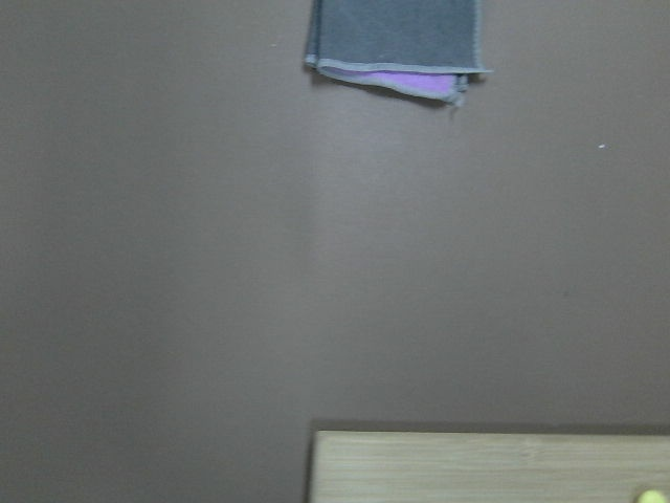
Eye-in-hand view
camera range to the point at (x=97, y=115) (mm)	330
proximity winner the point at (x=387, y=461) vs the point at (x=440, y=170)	point at (x=387, y=461)
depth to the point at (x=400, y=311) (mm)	343
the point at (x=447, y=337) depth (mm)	345
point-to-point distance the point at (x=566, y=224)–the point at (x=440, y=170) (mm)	107
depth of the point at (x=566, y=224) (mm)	371
